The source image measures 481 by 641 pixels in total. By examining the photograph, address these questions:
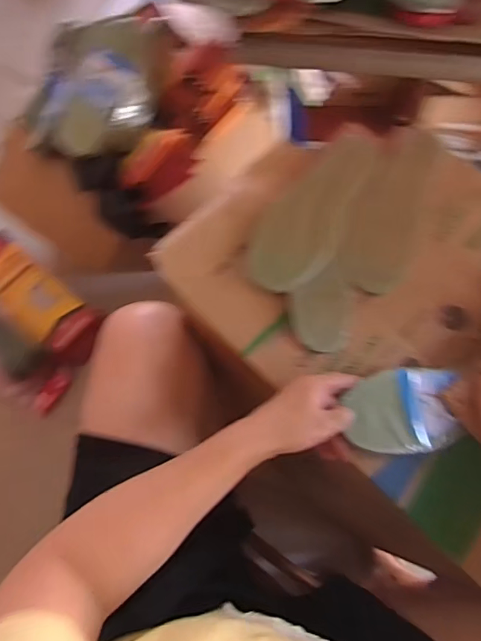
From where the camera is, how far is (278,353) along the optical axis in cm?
52.2

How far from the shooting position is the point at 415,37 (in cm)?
34.5

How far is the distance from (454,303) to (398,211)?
0.135m

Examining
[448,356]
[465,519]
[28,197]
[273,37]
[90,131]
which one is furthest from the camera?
[28,197]

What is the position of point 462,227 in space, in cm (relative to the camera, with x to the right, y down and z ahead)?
(29.0, -12.3, 60.2)

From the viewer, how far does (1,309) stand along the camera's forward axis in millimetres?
872

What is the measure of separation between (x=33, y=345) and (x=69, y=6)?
1.044m

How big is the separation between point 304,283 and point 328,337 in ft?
0.225

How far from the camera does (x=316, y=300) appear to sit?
1.771 feet

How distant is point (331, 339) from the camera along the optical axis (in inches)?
20.92

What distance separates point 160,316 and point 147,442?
5.90 inches

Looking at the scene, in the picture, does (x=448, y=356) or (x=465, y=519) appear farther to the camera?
(x=448, y=356)

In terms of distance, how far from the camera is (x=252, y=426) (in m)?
0.442

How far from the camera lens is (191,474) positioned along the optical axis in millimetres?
425

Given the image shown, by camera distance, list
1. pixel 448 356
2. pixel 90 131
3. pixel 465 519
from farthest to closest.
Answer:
pixel 90 131
pixel 448 356
pixel 465 519

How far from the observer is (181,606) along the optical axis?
19.17 inches

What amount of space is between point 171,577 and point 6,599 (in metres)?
0.199

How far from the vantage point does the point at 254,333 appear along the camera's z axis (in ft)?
1.722

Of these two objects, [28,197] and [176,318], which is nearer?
[176,318]

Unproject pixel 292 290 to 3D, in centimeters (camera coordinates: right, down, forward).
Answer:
(6.1, -3.6, 54.2)

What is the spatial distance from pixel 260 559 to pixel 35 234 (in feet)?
2.451

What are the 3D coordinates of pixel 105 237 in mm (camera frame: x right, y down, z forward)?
(-276, -170, 927)

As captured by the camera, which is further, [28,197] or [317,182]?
[28,197]
